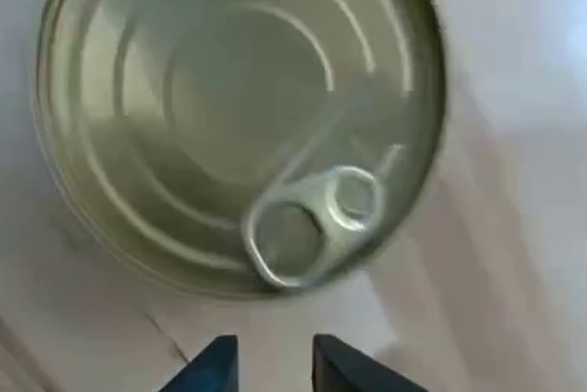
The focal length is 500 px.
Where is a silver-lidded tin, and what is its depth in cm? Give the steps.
Pixel: (242, 106)
Edges: (43, 145), (437, 145)
Size in pixels = 437 - 43 = 394 px
Actual size ≈ 8.3 cm
Distance = focal length * actual size / size in pixels = 500 * 8.3 / 394 = 10.5 cm
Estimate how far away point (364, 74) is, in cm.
10.7
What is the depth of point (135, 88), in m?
0.104
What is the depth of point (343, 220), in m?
0.107
